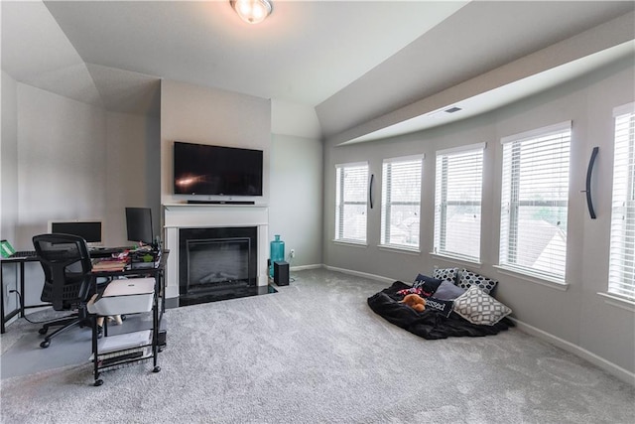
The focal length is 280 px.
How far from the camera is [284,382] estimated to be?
2.07 metres

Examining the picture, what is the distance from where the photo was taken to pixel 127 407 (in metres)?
1.80

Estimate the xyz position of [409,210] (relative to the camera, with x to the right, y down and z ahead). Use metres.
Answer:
(1.48, -0.03, 4.48)

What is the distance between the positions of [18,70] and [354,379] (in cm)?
460

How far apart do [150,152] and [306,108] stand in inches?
104

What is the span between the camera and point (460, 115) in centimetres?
356

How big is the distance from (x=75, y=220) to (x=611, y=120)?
17.9 feet

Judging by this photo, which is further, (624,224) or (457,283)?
(457,283)

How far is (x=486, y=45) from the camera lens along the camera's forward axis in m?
2.56

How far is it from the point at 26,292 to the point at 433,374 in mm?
4462

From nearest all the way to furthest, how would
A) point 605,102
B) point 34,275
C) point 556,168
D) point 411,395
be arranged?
point 411,395
point 605,102
point 556,168
point 34,275

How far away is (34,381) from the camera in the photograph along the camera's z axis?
205 centimetres

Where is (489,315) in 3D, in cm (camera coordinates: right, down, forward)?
(186, 111, 300)

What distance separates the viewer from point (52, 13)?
2.55 metres

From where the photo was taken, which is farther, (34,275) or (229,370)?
(34,275)

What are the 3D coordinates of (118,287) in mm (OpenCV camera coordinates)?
(-1609, 610, 2246)

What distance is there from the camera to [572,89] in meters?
2.57

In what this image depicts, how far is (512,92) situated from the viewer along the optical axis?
9.30 feet

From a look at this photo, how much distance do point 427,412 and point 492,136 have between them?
3.06 meters

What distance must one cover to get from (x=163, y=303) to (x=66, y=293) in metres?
0.90

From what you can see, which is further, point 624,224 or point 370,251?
point 370,251

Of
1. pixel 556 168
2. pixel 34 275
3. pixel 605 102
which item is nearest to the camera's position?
pixel 605 102

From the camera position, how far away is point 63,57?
10.1 feet
